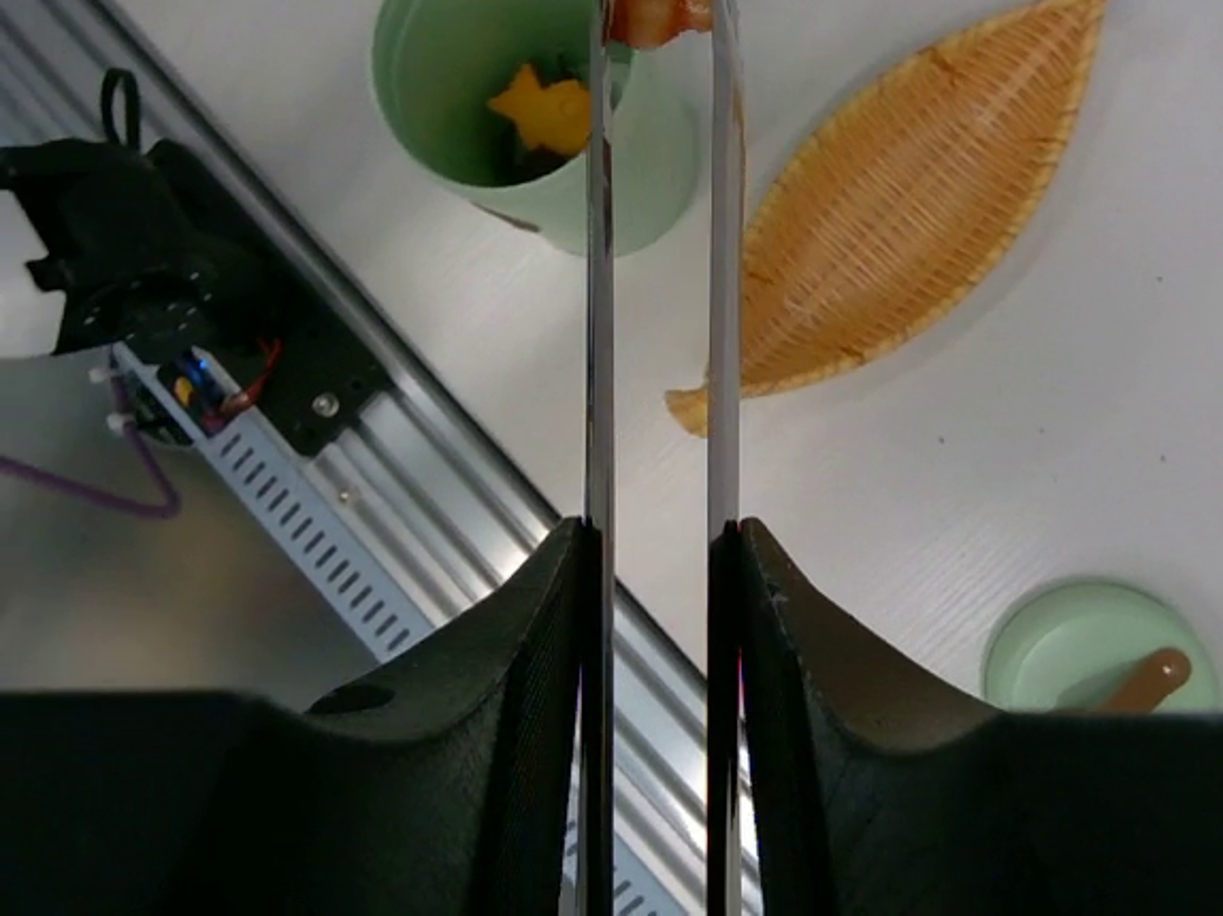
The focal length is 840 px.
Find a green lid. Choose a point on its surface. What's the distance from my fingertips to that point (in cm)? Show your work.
Where the fingertips would meet: at (660, 525), depth ≈ 14.9 cm
Green lid: at (1072, 644), depth ≈ 40.4 cm
Forward = object depth − fingertip depth = 40.4 − 14.9 = 25.5 cm
Right of the fingertips ≈ 19.4 cm
Down from the fingertips ≈ 9.3 cm
Total distance = √(forward² + right² + down²) = √(25.5² + 19.4² + 9.3²) = 33.4 cm
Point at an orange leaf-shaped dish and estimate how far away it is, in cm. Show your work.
Position in the image: (917, 186)
Edge pixels: (861, 92), (1010, 241)
Size in the image = √((1010 − 861)² + (241 − 92)²) = 211 px
Real size ≈ 10.1 cm
Depth = focal length × real size / size in the image = 840 × 10.1 / 211 = 40.2 cm
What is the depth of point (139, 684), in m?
0.51
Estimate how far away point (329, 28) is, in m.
0.48
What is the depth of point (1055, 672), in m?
0.41
